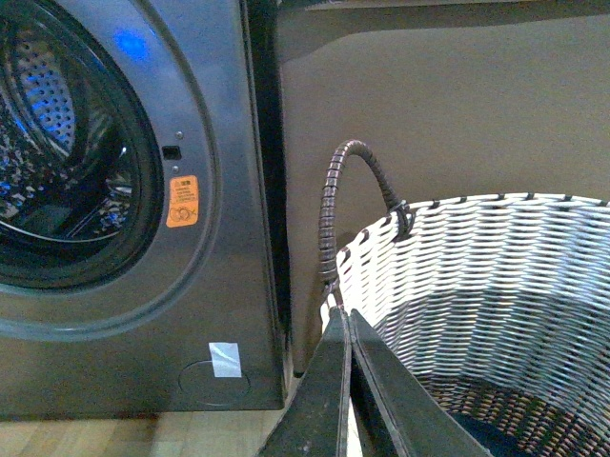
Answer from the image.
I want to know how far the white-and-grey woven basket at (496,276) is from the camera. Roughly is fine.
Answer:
17 inches.
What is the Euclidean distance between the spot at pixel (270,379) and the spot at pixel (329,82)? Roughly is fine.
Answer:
17 inches.
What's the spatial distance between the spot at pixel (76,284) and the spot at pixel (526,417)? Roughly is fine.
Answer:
24 inches.
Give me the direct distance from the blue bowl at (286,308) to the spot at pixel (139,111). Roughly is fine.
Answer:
This image doesn't seem to have a blue bowl in it.
